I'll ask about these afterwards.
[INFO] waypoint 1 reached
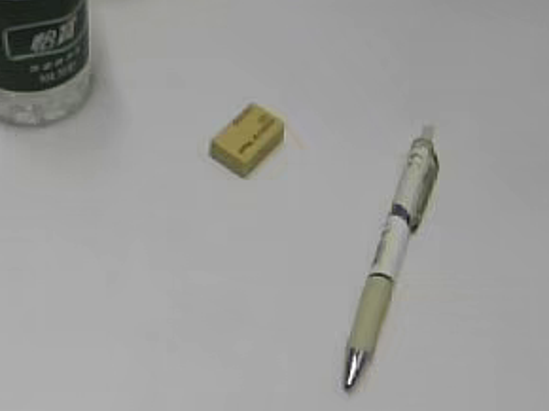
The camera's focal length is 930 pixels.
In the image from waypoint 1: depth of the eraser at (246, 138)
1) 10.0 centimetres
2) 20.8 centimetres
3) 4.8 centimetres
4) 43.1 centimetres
4) 43.1 centimetres
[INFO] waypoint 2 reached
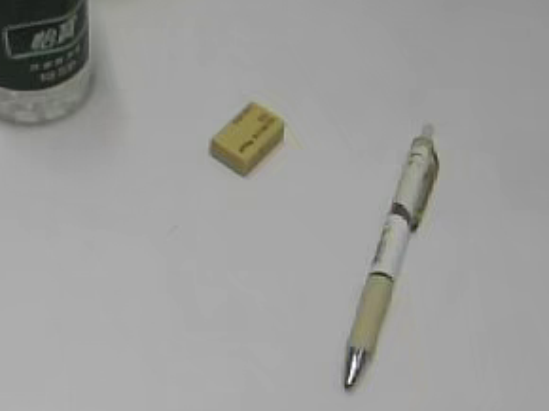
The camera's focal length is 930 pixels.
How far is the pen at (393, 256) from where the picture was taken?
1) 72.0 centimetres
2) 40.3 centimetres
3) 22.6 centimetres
2) 40.3 centimetres
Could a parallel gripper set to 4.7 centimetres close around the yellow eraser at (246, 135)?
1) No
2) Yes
2) Yes
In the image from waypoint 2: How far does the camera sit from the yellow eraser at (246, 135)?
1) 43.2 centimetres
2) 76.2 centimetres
1) 43.2 centimetres
